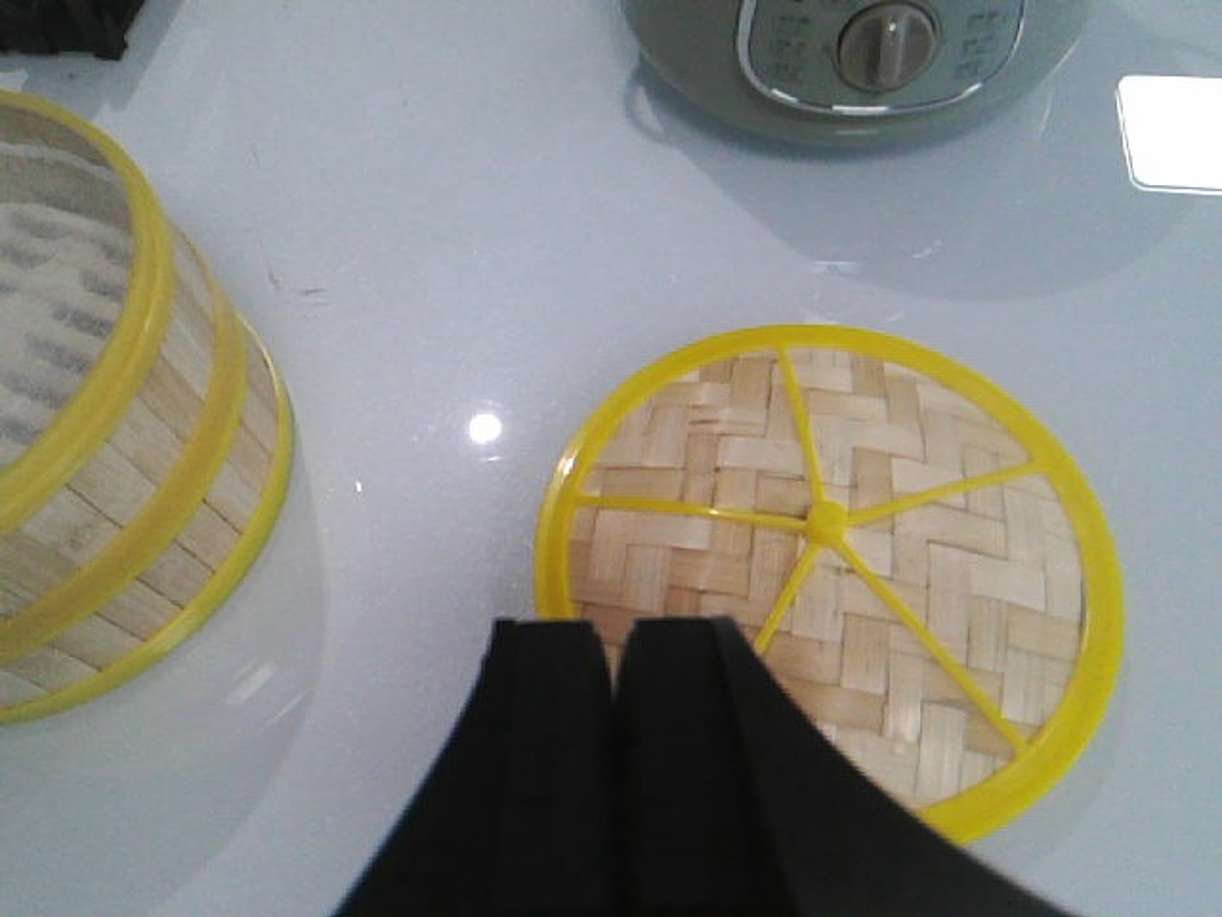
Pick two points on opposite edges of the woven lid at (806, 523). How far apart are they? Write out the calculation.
Physical size ≈ 21.6 cm
Endpoints: (596, 414), (1111, 682)
Apparent size = √((1111 - 596)² + (682 - 414)²) = 581 px
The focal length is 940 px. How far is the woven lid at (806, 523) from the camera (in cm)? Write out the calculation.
Depth = focal length · physical size / apparent size = 940 · 21.6 / 581 = 34.9 cm
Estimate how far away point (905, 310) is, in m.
0.441
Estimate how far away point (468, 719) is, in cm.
9.5
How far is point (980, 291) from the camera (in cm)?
44.3
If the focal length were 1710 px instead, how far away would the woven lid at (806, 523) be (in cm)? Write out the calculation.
Depth = focal length · physical size / apparent size = 1710 · 21.6 / 581 = 63.6 cm
